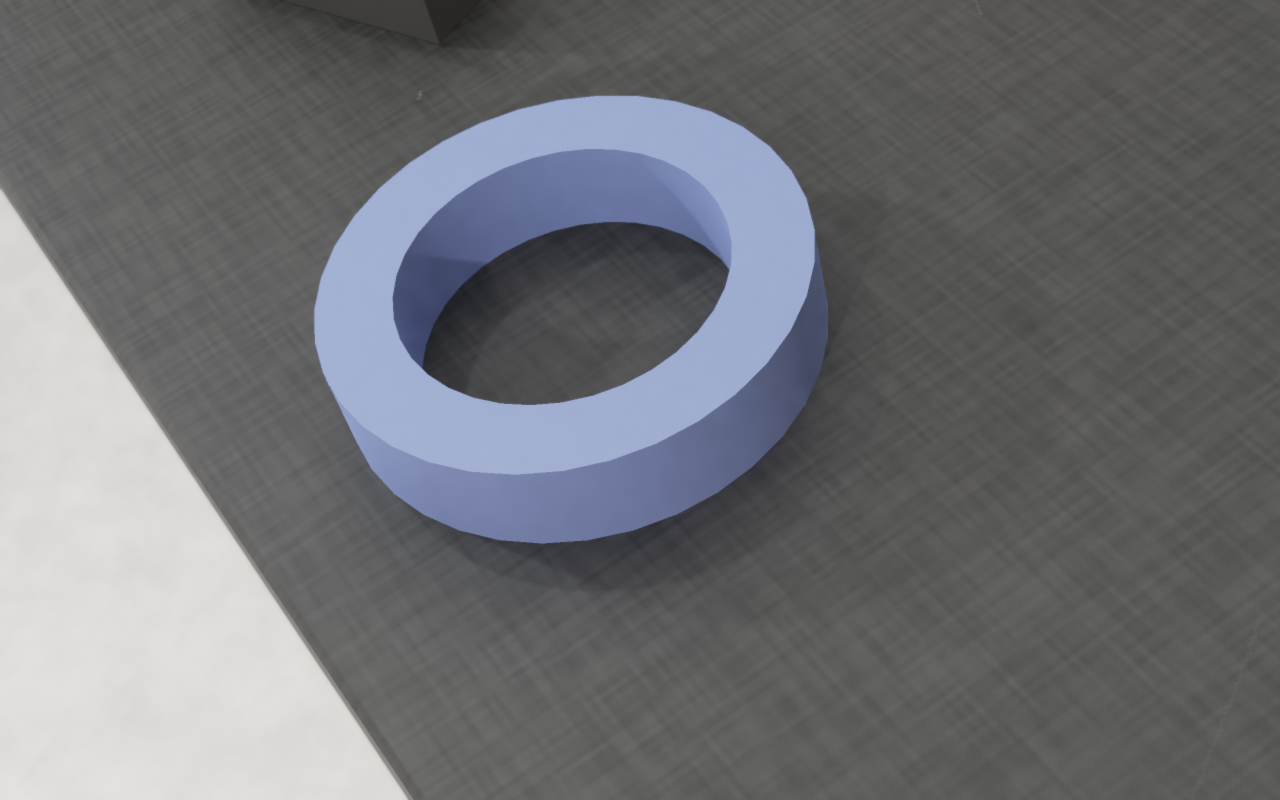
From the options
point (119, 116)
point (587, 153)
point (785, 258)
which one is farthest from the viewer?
point (119, 116)

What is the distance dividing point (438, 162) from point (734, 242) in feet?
0.260

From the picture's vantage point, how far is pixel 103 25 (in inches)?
22.37

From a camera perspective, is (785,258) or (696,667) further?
(785,258)

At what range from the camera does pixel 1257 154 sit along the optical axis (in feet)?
1.478

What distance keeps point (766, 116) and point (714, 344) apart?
98mm

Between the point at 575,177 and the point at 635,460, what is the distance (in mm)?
93

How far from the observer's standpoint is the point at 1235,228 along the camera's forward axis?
1.437ft

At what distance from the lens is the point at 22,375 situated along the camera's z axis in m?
1.735

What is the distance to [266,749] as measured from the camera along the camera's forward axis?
4.716 ft

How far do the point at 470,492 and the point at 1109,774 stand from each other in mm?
139

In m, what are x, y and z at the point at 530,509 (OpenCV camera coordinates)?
(-0.023, 0.023, 0.410)

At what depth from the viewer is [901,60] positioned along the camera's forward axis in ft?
1.620

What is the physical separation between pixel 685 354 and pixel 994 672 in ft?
0.298

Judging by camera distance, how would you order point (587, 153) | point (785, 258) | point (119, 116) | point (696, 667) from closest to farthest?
point (696, 667), point (785, 258), point (587, 153), point (119, 116)

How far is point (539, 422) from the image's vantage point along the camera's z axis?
1.342 ft

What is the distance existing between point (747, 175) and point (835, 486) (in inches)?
2.98

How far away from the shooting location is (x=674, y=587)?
406 mm

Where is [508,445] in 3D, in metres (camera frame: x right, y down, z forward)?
(-0.027, 0.009, 0.407)

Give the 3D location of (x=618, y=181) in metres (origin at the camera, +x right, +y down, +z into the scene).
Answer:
(-0.005, -0.051, 0.465)

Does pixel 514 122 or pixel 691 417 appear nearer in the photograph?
pixel 691 417

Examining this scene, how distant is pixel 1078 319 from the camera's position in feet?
1.411

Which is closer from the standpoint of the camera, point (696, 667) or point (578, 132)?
point (696, 667)
